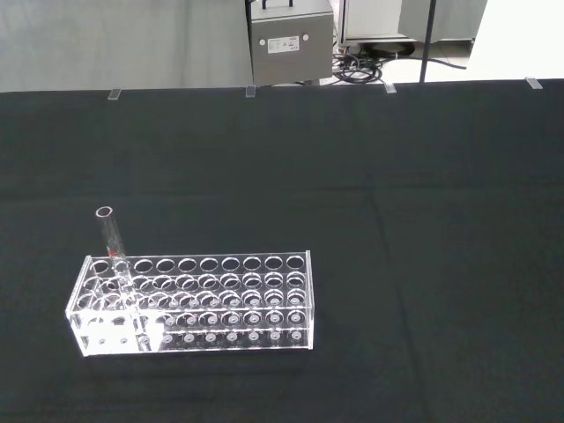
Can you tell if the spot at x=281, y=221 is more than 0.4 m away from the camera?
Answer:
Yes
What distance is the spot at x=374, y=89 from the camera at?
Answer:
104.9 cm
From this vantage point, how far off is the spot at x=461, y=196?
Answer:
79.5 cm
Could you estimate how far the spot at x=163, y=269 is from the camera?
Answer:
64.8 cm
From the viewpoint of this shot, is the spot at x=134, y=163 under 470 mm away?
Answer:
No
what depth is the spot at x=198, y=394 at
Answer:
55.1 cm
